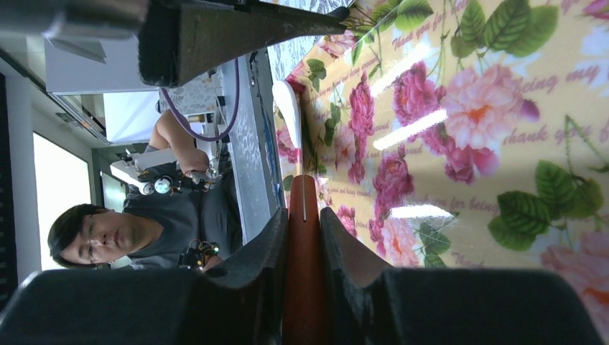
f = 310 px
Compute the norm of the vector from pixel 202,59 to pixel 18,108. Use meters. Approximately 4.802 meters.
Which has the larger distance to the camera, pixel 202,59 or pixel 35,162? Pixel 35,162 is the farther one.
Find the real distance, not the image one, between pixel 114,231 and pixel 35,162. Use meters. Estimated: 3.531 meters.
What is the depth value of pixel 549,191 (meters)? Close to 0.093 meters.
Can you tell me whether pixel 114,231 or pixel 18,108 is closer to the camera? Pixel 114,231, I think.
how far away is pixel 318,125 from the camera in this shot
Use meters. 0.256 meters, roughly.
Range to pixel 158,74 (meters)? Somewhere near 0.081 meters.
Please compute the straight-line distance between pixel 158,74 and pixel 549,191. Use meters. Approximately 0.117 meters.
